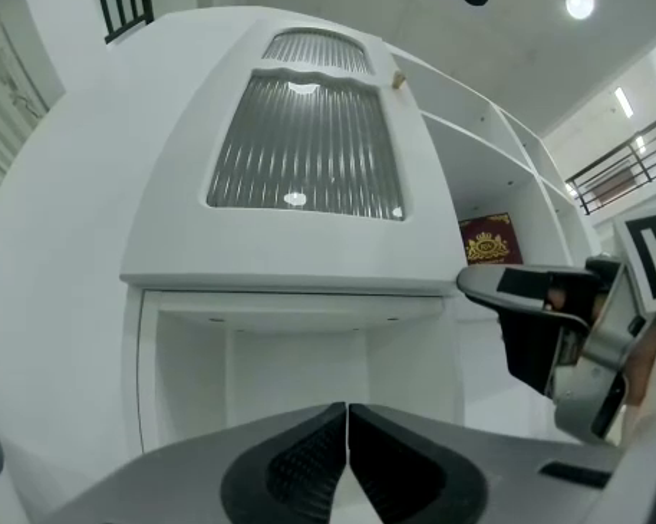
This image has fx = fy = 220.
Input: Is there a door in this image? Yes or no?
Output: yes
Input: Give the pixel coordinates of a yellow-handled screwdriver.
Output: not in frame
